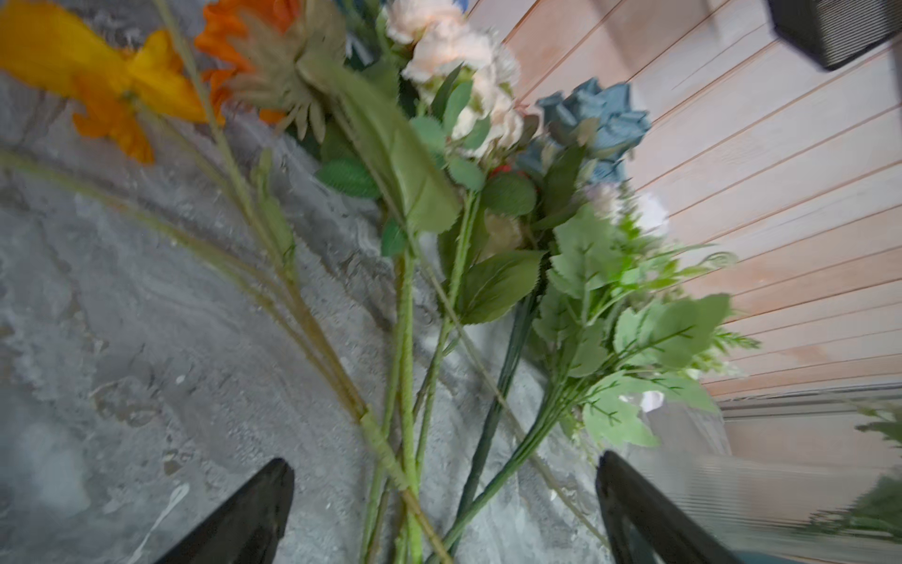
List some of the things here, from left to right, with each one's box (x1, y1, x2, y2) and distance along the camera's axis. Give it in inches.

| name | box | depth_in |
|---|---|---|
| orange artificial flower | [194, 0, 301, 124] | 5.6 |
| green leafy artificial stem | [297, 50, 461, 233] | 6.5 |
| green leafy artificial stem | [443, 205, 729, 546] | 8.7 |
| blue artificial flower | [537, 78, 651, 162] | 10.4 |

